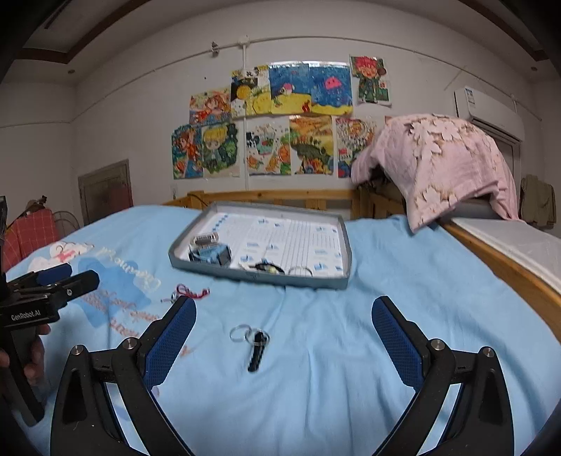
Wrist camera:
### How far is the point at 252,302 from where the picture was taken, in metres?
0.324 metres.

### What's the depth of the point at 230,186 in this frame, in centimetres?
133.1 centimetres.

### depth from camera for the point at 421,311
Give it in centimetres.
21.6 centimetres.

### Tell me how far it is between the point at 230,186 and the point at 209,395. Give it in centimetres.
128.9 centimetres.

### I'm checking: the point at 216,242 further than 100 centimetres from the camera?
No.

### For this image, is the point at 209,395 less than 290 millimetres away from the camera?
Yes.

